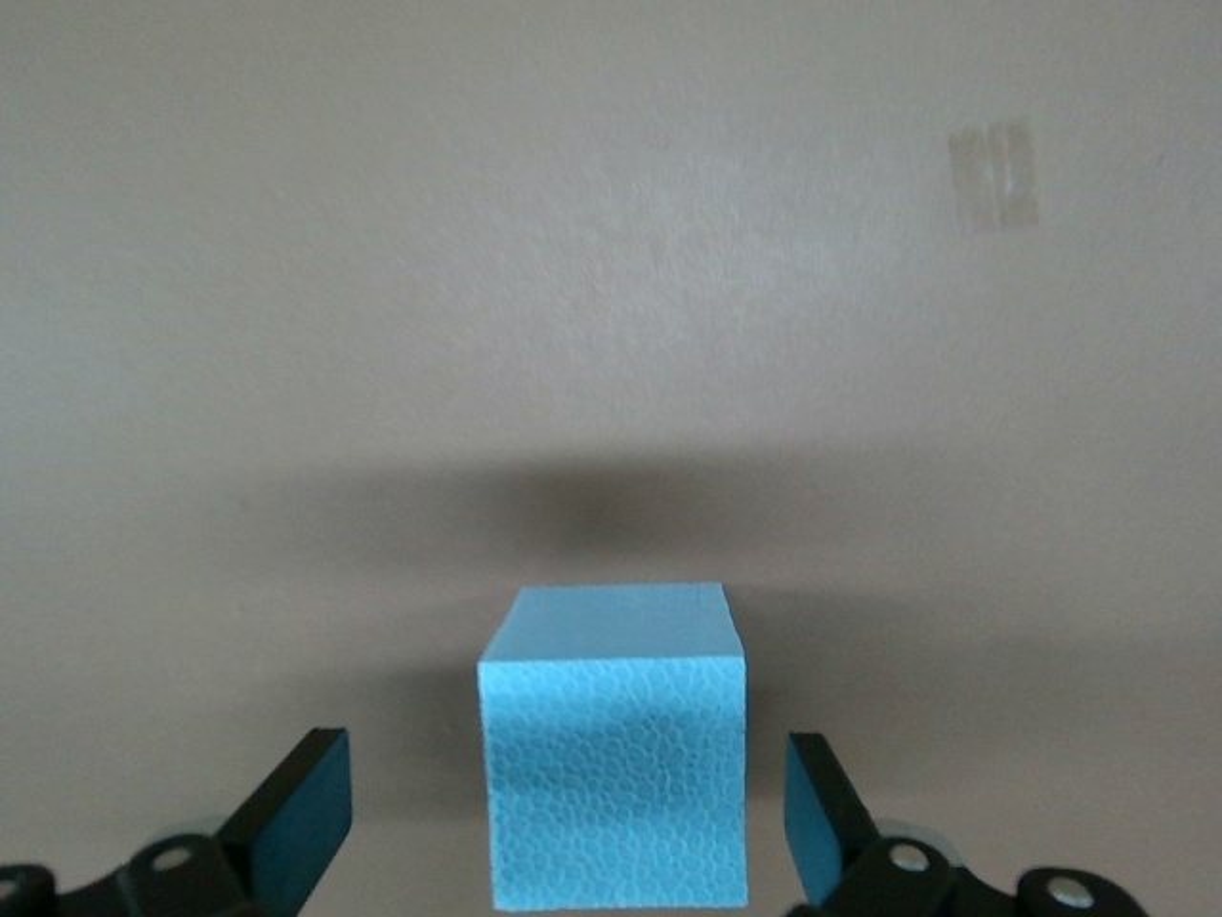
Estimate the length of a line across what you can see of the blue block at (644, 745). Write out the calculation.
Real span: about 5.8 cm
Edges: (485, 749), (742, 744)
Span in pixels = sqrt((742 - 485)^2 + (749 - 744)^2) = 257 px
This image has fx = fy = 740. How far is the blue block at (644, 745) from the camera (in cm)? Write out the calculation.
Depth = focal length * real span / span in pixels = 740 * 5.8 / 257 = 16.7 cm
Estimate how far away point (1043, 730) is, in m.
0.228
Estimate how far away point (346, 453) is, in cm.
22.6
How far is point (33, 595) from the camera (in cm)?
23.4
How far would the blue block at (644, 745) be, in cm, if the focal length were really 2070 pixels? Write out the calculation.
Depth = focal length * real span / span in pixels = 2070 * 5.8 / 257 = 46.7 cm
